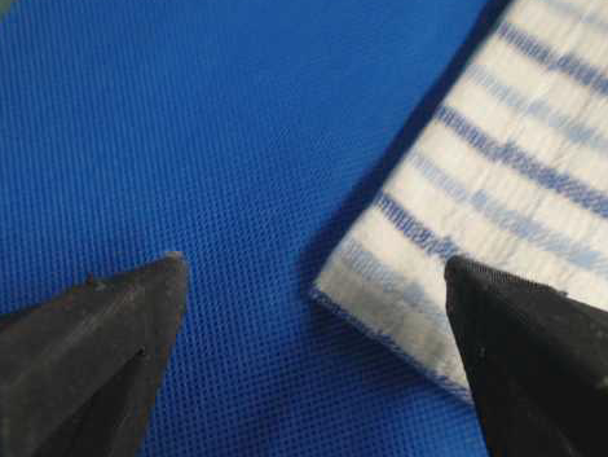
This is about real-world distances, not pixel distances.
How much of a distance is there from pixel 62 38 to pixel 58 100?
0.02 meters

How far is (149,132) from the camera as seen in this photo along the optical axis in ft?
0.64

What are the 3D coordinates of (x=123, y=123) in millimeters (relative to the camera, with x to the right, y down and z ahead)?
(-43, -25, 196)

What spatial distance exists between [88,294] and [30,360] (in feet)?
0.10

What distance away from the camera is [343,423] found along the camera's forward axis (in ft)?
0.57

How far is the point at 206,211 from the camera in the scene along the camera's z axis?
18.8 cm

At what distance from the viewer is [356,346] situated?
177 mm

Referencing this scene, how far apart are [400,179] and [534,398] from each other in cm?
8.1

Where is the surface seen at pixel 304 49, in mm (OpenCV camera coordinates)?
(0, -43, 201)

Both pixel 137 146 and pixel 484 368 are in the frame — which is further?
pixel 137 146

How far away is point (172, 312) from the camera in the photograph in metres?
0.16

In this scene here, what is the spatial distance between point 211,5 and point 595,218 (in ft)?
0.35

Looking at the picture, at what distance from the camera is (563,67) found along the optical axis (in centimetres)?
19.9

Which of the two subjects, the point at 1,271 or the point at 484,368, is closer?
the point at 484,368

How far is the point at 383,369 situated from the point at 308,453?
24 millimetres

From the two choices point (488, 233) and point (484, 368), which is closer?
point (484, 368)

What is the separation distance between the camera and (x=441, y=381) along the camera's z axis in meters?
0.17

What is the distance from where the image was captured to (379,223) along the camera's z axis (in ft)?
0.59

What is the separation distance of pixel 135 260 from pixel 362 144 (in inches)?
2.31

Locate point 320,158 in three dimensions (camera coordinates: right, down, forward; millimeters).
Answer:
(4, -16, 191)

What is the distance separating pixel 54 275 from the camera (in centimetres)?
18.3
